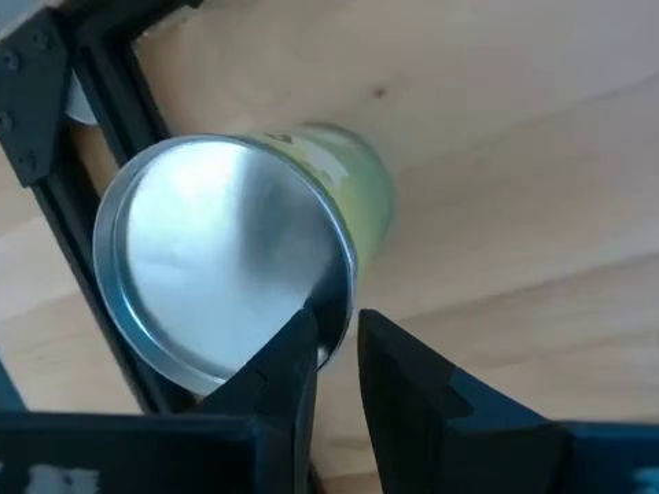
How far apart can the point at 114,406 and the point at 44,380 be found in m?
0.055

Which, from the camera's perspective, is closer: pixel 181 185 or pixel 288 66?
pixel 181 185

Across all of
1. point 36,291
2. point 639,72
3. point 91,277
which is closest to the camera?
point 639,72

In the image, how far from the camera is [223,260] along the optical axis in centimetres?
11.5

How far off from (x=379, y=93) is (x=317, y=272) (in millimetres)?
94

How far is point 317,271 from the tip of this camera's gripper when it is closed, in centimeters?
1.5

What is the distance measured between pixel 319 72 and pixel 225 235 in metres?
0.094

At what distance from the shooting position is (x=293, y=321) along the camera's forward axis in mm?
95

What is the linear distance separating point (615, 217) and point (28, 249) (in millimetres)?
282

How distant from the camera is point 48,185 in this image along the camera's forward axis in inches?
7.96

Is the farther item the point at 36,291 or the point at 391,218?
the point at 36,291

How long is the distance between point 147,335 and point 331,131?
4.03 inches

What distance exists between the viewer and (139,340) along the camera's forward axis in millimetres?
124

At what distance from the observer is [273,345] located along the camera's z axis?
82mm

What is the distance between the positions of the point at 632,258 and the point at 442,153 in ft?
0.259

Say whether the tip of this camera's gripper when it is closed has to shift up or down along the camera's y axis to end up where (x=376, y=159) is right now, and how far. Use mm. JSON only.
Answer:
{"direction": "up", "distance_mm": 55}

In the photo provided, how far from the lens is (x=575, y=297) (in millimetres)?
180

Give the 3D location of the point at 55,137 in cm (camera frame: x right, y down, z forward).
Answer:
(-12.4, -4.9, 19.1)

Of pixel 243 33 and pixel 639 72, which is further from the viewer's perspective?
pixel 243 33

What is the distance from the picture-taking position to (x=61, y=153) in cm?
19.9

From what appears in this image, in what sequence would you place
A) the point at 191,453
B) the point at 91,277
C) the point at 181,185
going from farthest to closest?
the point at 91,277
the point at 181,185
the point at 191,453

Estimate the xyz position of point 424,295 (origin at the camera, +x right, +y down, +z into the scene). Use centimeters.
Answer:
(4.0, 2.1, 19.4)

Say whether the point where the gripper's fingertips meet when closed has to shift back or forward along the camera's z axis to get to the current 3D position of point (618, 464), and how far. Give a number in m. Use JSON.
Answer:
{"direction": "back", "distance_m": 0.073}

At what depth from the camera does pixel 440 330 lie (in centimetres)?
19.7

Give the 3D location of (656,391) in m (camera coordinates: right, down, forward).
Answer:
(0.129, 0.057, 0.184)

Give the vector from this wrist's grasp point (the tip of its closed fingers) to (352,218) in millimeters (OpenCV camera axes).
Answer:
(4, -27, 6)

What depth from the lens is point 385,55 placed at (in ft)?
0.554
